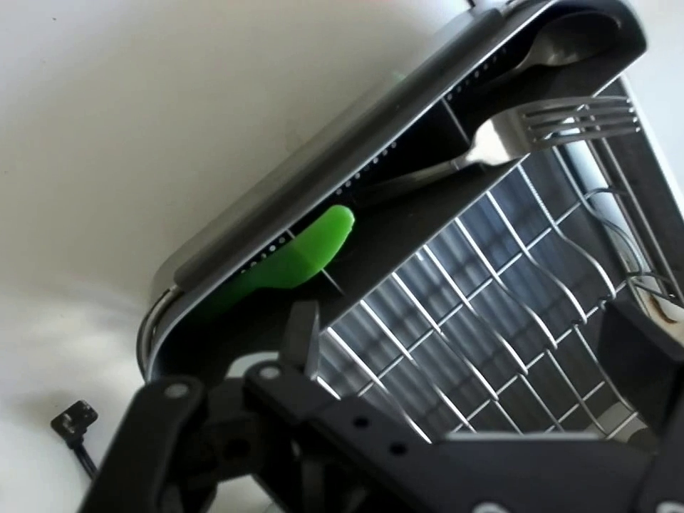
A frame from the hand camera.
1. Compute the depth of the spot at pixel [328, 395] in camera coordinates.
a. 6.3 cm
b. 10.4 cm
b
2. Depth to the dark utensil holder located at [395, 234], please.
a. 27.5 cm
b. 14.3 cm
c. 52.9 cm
a
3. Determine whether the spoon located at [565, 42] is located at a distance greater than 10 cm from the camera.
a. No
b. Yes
b
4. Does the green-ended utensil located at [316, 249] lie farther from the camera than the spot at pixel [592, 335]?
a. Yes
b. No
b
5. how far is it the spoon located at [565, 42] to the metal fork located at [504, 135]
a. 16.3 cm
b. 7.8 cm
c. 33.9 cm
b
